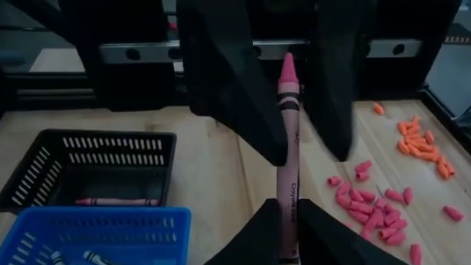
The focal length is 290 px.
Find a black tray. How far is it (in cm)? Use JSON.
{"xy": [32, 167], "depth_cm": 30.7}
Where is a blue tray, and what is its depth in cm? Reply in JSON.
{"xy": [85, 221], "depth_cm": 27.6}
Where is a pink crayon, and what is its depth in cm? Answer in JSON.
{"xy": [288, 167], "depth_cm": 10.2}
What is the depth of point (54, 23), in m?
0.338
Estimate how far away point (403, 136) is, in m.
0.490
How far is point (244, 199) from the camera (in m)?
0.366
